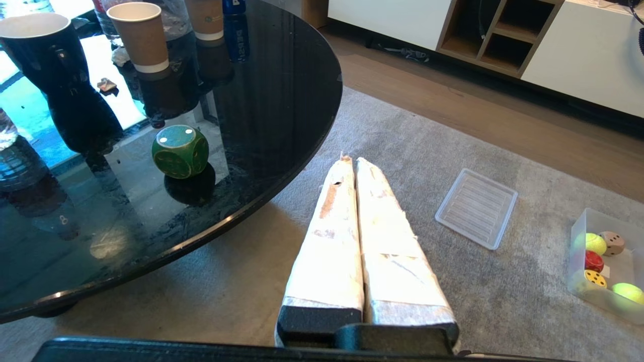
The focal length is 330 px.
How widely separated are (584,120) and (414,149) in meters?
0.86

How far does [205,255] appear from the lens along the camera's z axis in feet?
2.74

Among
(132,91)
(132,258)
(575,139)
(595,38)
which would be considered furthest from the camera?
(575,139)

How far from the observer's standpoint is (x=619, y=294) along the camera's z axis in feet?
2.56

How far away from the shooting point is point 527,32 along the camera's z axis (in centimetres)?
128.1

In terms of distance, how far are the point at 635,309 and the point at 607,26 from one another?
3.127ft

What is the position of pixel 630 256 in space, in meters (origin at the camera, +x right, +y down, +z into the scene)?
(0.882, 0.195, 0.921)

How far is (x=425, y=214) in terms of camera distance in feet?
3.21

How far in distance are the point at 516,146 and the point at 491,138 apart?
0.313 feet

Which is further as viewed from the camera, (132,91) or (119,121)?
(132,91)

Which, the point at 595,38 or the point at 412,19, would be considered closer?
the point at 595,38

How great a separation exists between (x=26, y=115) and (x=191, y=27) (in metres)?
0.35

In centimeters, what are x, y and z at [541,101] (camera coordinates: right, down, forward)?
(102.6, -40.0, 149.8)

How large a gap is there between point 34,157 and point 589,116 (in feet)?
6.24

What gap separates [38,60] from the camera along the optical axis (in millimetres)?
458

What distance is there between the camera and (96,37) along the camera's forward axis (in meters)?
0.67

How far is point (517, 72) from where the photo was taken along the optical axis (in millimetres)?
1373

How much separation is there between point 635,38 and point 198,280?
62.56 inches

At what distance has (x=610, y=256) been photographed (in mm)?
916

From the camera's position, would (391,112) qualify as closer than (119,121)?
No

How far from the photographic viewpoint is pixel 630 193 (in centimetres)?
111.8

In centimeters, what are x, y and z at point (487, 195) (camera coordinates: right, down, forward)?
(54.1, 2.5, 105.2)

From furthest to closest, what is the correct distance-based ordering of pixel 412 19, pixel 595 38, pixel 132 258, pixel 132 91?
pixel 412 19
pixel 595 38
pixel 132 91
pixel 132 258
